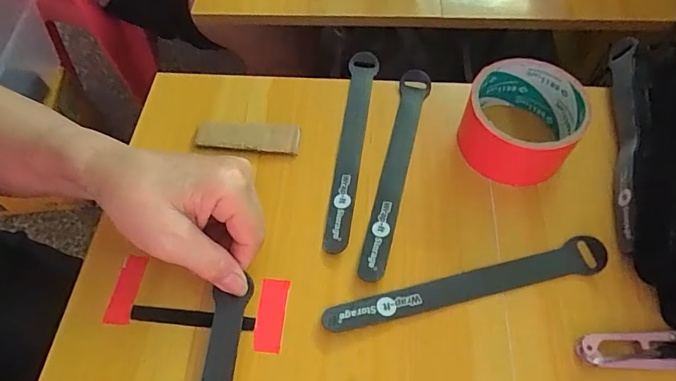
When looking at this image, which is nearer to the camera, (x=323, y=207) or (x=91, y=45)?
(x=323, y=207)

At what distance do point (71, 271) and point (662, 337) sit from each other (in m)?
0.472

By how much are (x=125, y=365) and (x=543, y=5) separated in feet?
2.043

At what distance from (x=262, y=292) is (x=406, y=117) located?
0.188 m

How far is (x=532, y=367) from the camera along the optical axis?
276 mm

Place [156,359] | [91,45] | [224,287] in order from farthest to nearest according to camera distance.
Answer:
[91,45]
[156,359]
[224,287]

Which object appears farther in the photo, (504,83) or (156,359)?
(504,83)

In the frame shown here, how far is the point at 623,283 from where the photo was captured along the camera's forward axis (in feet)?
0.973

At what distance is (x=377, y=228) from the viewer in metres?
0.325

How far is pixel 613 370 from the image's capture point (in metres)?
0.272

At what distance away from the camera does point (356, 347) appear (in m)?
0.281

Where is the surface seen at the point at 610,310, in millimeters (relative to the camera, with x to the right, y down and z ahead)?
(180, 79, 291)

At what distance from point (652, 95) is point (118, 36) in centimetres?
82.3

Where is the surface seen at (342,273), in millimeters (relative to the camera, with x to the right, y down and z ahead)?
(3, 58, 307)

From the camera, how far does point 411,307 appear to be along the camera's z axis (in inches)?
11.60

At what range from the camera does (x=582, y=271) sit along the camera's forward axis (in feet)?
1.001

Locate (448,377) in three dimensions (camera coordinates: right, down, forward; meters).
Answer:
(0.068, 0.115, 0.272)

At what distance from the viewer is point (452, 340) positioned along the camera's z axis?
28.3 centimetres

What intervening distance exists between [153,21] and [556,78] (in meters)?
0.667

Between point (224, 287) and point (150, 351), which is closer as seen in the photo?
point (224, 287)

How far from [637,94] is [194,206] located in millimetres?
358

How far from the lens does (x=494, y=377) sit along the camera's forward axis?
0.892ft

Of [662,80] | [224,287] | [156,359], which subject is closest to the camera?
[224,287]
